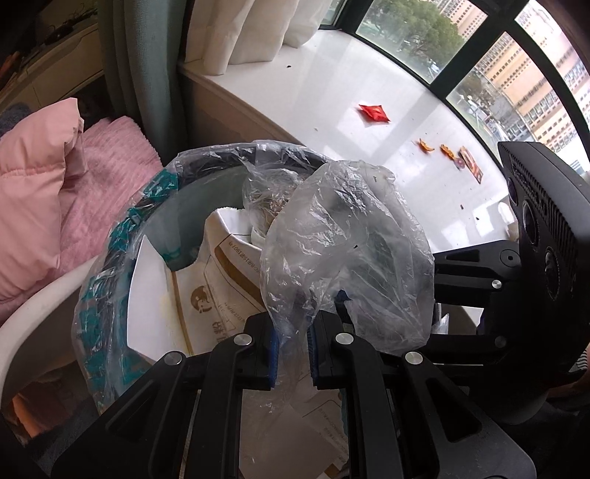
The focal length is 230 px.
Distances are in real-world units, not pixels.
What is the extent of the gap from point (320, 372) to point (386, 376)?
23mm

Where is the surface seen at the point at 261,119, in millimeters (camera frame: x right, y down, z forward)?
(-48, -188, 314)

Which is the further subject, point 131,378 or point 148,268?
point 148,268

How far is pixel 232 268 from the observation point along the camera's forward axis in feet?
0.41

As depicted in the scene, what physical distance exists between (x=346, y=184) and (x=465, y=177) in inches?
22.51

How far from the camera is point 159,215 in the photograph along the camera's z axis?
5.17 inches

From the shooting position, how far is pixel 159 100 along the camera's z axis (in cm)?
31.0

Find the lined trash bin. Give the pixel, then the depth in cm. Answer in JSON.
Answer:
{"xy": [110, 265], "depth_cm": 9.6}

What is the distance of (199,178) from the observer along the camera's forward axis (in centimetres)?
14.2

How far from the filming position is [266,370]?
6.7 centimetres

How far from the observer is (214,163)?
141 mm

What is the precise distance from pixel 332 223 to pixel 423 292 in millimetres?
62

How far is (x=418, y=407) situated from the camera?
4.3cm

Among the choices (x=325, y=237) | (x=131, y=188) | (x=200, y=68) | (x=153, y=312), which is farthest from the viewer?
(x=200, y=68)

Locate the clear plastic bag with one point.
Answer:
(346, 254)

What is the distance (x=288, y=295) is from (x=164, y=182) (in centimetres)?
10.2

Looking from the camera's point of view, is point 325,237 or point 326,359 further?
point 325,237

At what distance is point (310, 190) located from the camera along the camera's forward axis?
3.77 inches

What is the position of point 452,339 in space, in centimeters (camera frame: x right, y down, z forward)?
(8.1, 5.0, 8.5)
